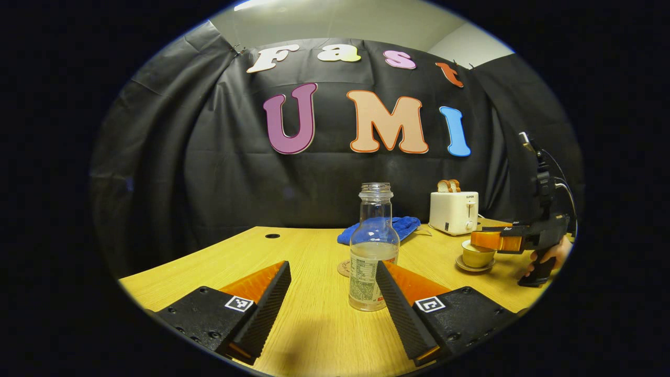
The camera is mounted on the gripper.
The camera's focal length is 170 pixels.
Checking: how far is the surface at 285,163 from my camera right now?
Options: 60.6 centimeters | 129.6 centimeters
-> 60.6 centimeters
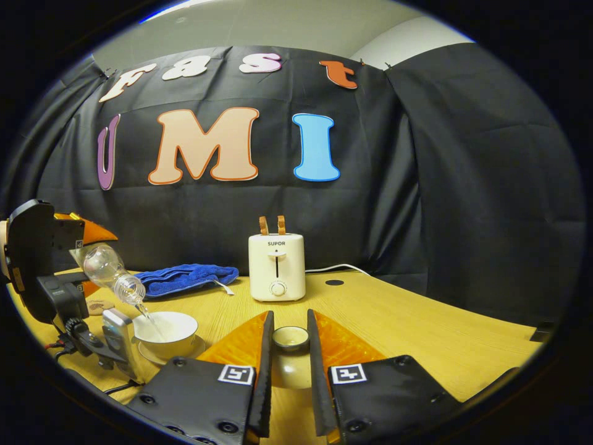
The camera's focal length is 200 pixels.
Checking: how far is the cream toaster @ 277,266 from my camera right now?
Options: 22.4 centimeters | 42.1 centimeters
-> 42.1 centimeters
